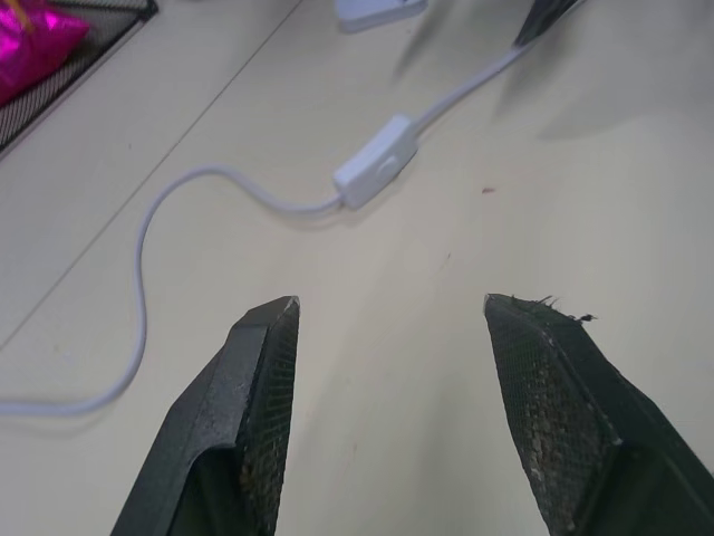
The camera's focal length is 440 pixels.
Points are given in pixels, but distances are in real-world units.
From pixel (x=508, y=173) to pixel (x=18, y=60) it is 20.1 in.
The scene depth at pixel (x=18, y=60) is 17.8 in.
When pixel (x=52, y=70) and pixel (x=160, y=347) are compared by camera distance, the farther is pixel (x=52, y=70).
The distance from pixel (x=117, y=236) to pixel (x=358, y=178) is 7.2 in.
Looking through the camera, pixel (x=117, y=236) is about 12.1 in away.
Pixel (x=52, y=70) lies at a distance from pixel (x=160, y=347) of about 16.3 in.
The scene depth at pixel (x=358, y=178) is 9.7 in.
